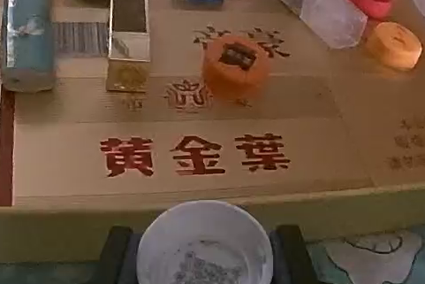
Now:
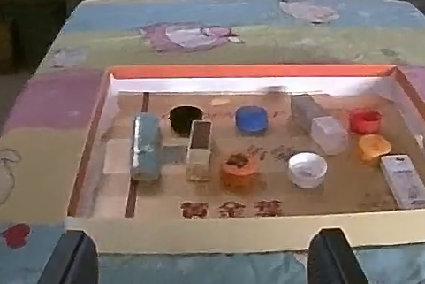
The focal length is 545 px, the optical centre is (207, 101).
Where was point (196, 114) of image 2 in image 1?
out of view
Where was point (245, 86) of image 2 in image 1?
out of view
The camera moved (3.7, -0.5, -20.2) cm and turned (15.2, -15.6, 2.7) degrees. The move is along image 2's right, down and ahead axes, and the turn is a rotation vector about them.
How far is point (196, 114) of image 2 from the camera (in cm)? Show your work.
In image 1: out of view, so can't triangulate
Depth ≈ 49.6 cm
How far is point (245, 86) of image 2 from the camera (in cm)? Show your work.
In image 1: out of view, so can't triangulate
Depth ≈ 55.1 cm
